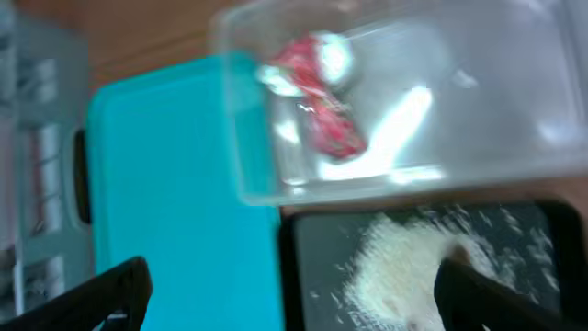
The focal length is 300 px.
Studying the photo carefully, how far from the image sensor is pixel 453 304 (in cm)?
8.4

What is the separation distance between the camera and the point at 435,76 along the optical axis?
309 millimetres

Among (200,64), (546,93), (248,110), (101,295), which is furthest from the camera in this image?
(200,64)

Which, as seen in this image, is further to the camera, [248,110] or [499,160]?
[248,110]

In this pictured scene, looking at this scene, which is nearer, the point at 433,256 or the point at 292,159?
the point at 433,256

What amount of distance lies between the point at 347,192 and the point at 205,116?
218 millimetres

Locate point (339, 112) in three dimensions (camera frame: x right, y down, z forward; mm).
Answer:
(46, -50, 289)

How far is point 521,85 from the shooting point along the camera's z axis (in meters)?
0.282

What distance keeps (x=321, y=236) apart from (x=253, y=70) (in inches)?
8.63

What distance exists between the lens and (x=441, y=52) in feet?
1.007

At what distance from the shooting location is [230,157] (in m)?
0.393

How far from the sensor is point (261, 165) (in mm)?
364

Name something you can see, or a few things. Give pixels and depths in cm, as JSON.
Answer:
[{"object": "red-and-silver wrapper", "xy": [322, 119], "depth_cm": 29.6}]

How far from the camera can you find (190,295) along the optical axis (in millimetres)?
408

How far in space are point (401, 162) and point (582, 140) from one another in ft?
0.506

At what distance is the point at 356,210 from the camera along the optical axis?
1.098ft

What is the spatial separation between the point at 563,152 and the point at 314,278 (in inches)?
10.88

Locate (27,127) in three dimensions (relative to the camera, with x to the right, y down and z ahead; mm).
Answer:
(-362, -51, 404)
